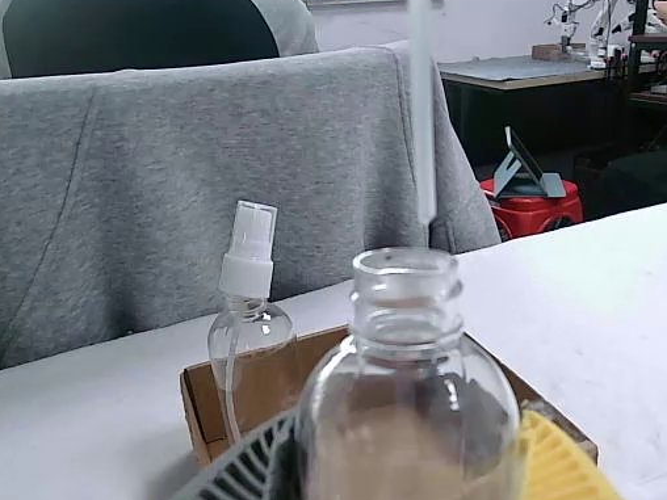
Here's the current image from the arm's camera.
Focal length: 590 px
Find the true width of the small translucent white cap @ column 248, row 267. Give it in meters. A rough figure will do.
I'd put it at 0.02m.
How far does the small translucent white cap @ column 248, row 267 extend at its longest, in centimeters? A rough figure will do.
Looks like 4cm.
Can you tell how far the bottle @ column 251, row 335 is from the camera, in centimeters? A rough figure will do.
I'd say 29cm.
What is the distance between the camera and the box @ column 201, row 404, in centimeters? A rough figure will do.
Somewhere near 35cm.
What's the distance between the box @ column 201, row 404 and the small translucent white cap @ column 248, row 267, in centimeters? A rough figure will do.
Roughly 12cm in a straight line.
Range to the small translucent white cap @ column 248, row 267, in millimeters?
277mm, roughly.
